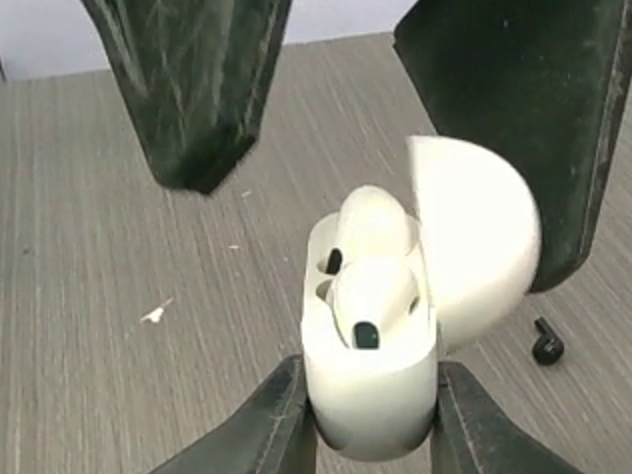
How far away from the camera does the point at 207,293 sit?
451 mm

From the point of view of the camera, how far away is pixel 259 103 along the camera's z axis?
8.7cm

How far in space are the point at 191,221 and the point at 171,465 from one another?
0.419 m

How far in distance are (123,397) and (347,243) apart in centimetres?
29.3

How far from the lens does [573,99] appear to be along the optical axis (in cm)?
13.1

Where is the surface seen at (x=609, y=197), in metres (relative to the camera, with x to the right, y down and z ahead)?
(0.193, -0.026, 0.504)

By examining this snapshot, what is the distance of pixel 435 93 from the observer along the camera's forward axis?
159 mm

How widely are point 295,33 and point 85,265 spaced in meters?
0.358

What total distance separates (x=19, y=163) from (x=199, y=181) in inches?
20.56

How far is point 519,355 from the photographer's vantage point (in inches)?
15.70

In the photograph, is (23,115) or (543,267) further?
(23,115)

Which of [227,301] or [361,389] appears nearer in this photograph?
[361,389]

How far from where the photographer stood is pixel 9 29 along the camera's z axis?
0.711m

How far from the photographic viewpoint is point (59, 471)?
36.0 cm

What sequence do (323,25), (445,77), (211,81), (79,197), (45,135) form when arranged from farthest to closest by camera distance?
(323,25) > (45,135) > (79,197) > (445,77) > (211,81)

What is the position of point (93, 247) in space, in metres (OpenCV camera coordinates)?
(-0.134, 0.007, 0.491)

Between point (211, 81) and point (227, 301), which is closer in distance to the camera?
point (211, 81)

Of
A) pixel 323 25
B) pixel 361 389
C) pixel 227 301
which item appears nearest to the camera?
pixel 361 389

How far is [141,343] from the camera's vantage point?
42.3 cm

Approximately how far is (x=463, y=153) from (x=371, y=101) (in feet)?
1.646

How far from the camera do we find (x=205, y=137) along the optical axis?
0.282 ft

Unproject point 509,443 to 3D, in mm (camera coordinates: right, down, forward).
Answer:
(24, 26, 97)

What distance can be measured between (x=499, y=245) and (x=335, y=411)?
0.034 metres
